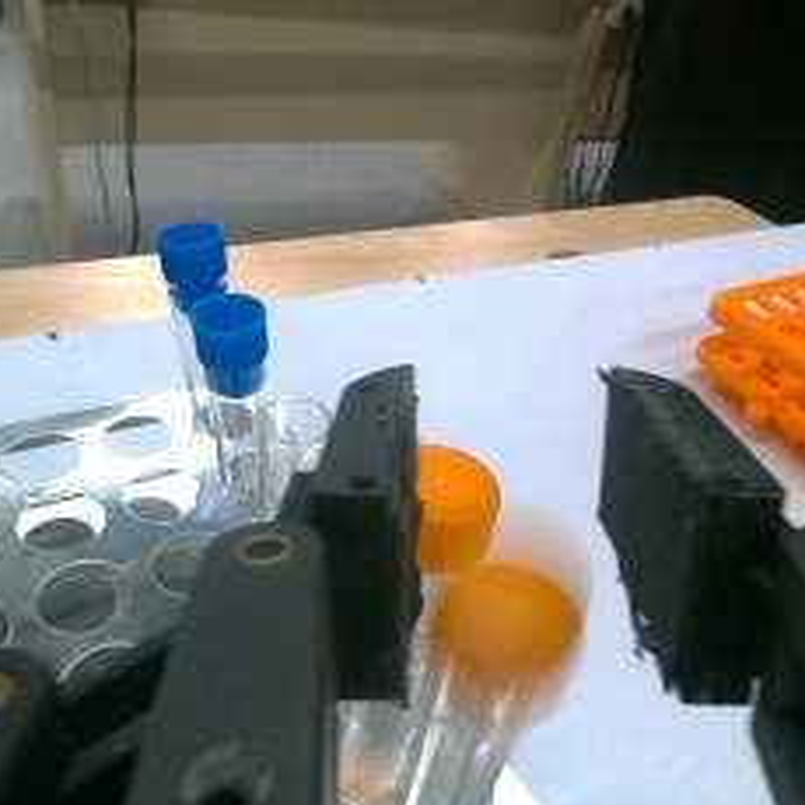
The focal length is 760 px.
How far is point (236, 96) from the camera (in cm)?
149.2
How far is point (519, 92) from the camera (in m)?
1.789
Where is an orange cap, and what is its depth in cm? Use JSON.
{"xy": [456, 481], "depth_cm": 10.4}
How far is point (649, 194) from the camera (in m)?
1.517
